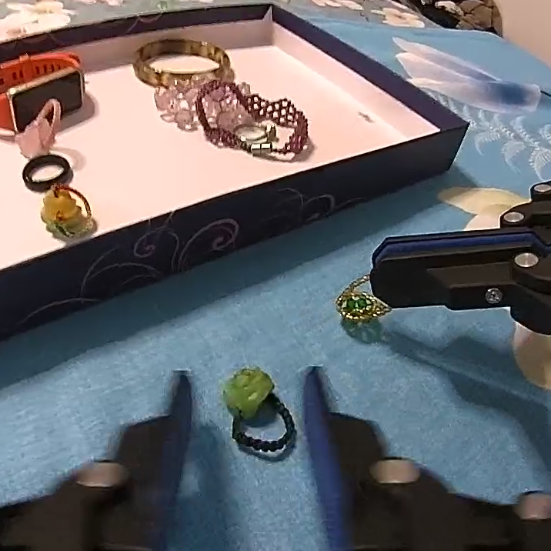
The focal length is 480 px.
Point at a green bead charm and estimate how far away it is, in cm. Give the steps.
Pixel: (248, 390)
Edges: (230, 411), (262, 370)
Size in the image = √((262 − 230)² + (411 − 370)²) = 52 px
True size ≈ 1.5 cm
Depth = focal length × true size ÷ size in the image = 480 × 1.5 ÷ 52 = 13.8 cm
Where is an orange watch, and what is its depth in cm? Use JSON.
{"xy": [8, 98], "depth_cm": 20.0}
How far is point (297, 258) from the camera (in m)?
0.185
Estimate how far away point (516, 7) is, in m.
1.332
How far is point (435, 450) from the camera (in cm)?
13.6
